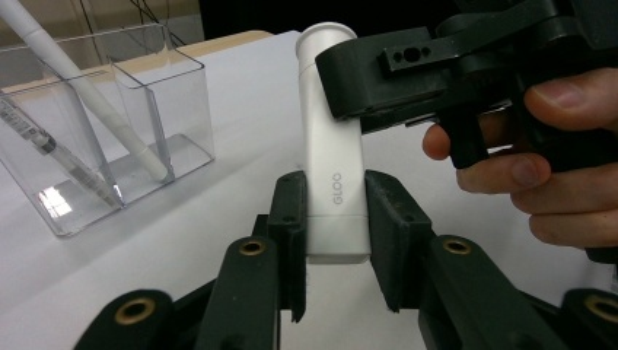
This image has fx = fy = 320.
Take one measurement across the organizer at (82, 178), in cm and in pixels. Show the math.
Physical size ~ 12.3 cm
Opposite edges: (88, 35), (119, 210)
Size in the image = sqrt((119 - 88)**2 + (210 - 35)**2) = 178 px
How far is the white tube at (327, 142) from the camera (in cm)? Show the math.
Physical size ~ 1.6 cm
Opposite edges: (306, 144), (361, 141)
Size in the image = sqrt((361 - 306)**2 + (144 - 141)**2) = 55 px
Depth = focal length * physical size / size in the image = 320 * 1.6 / 55 = 9.3 cm
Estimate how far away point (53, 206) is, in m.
0.193
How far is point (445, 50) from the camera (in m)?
0.104
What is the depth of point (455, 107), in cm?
14.7
